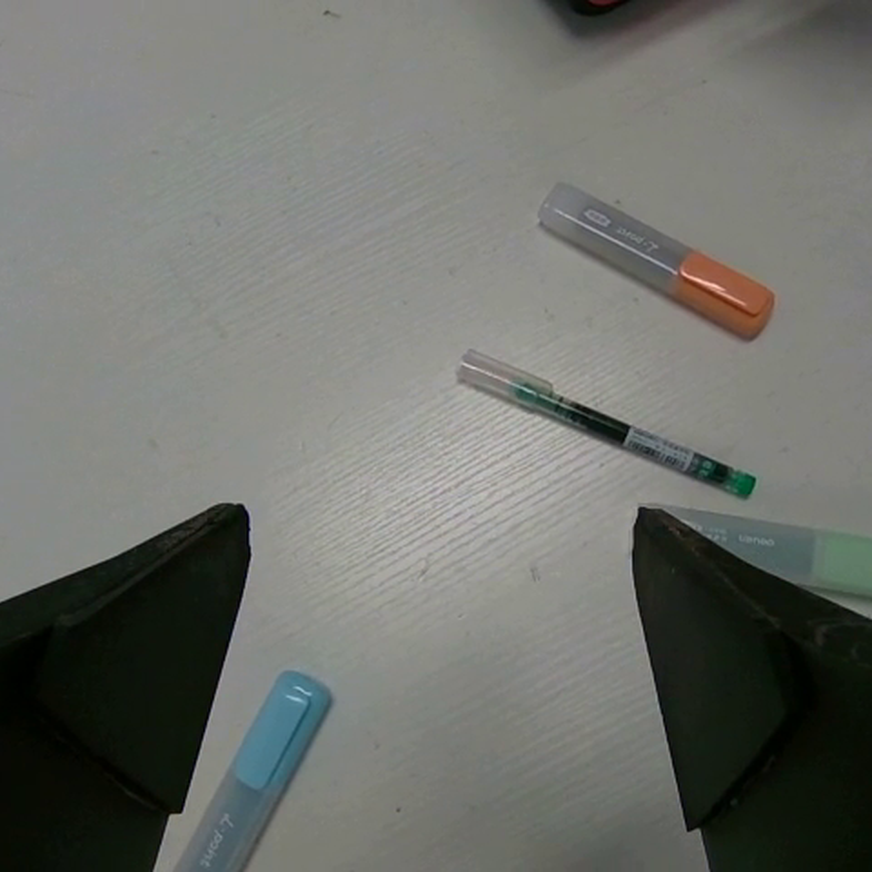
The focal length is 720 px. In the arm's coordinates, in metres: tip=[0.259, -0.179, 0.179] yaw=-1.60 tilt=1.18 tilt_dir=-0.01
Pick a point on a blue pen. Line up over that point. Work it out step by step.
Blue pen: pixel (277, 743)
Spot straight below the gripper: (470, 593)
Error right in the picture ≈ -0.078 m
Error up in the picture ≈ -0.061 m
Picture right, in the arm's axes = (cos(yaw), sin(yaw)) = (cos(-1.60), sin(-1.60)) = (-0.029, -1.000)
Picture up, in the arm's axes = (-sin(yaw), cos(yaw)) = (1.000, -0.029)
Move = error right * picture right + error up * picture up = -0.078 * (-0.029, -1.000) + (-0.061) * (1.000, -0.029) = (-0.059, 0.080) m
Target = tip + move = (0.259, -0.179) + (-0.059, 0.080) = (0.200, -0.099) m
Length of the move = sqrt((-0.059)^2 + 0.080^2) = 0.099 m
Lined up before moving (within 0.02 m)? 0.099 >= 0.02, so no
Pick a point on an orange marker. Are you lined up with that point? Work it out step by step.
Orange marker: pixel (740, 304)
Spot straight below the gripper: (470, 593)
Error right in the picture ≈ 0.122 m
Error up in the picture ≈ 0.127 m
Picture right, in the arm's axes = (cos(yaw), sin(yaw)) = (cos(-1.60), sin(-1.60)) = (-0.029, -1.000)
Picture up, in the arm's axes = (-sin(yaw), cos(yaw)) = (1.000, -0.029)
Move = error right * picture right + error up * picture up = 0.122 * (-0.029, -1.000) + 0.127 * (1.000, -0.029) = (0.123, -0.126) m
Target = tip + move = (0.259, -0.179) + (0.123, -0.126) = (0.382, -0.305) m
Length of the move = sqrt(0.123^2 + (-0.126)^2) = 0.176 m
Lined up (within 0.02 m)? 0.176 >= 0.02, so no
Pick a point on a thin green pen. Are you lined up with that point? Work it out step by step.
Thin green pen: pixel (485, 373)
Spot straight below the gripper: (470, 593)
Error right in the picture ≈ 0.007 m
Error up in the picture ≈ 0.101 m
Picture right, in the arm's axes = (cos(yaw), sin(yaw)) = (cos(-1.60), sin(-1.60)) = (-0.029, -1.000)
Picture up, in the arm's axes = (-sin(yaw), cos(yaw)) = (1.000, -0.029)
Move = error right * picture right + error up * picture up = 0.007 * (-0.029, -1.000) + 0.101 * (1.000, -0.029) = (0.101, -0.010) m
Target = tip + move = (0.259, -0.179) + (0.101, -0.010) = (0.360, -0.189) m
Length of the move = sqrt(0.101^2 + (-0.010)^2) = 0.101 m
Lined up (within 0.02 m)? 0.101 >= 0.02, so no
